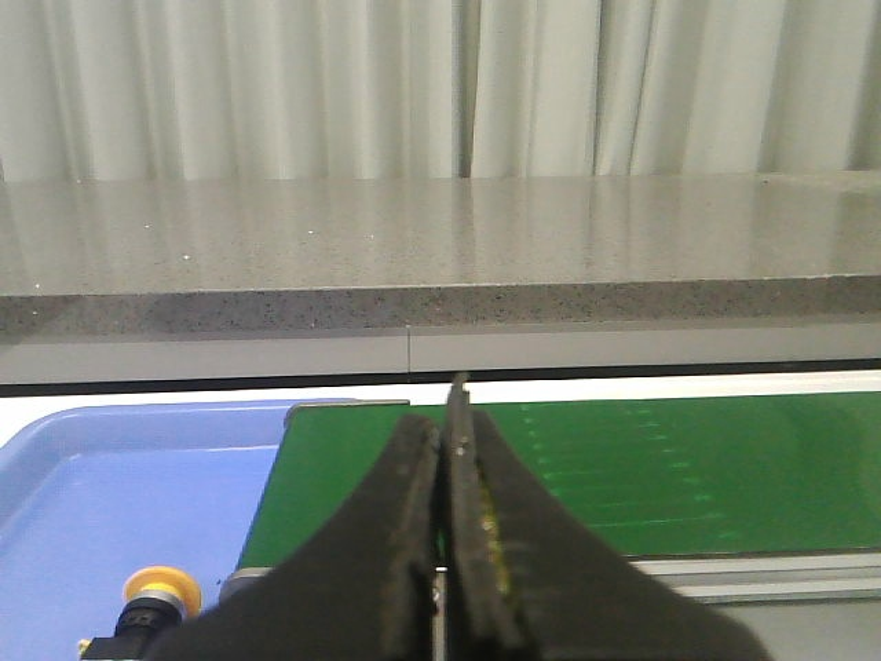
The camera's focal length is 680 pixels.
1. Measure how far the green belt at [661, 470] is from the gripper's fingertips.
28.3 cm
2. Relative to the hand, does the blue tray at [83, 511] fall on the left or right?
left
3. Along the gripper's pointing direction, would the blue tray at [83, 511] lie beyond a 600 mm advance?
no
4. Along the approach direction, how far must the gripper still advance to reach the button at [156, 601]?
16.1 cm
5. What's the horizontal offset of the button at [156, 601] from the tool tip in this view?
left by 13.3 cm
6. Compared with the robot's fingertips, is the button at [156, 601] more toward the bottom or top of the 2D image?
bottom
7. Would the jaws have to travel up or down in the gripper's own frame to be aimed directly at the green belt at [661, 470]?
down
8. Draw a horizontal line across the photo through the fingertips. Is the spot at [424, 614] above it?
no
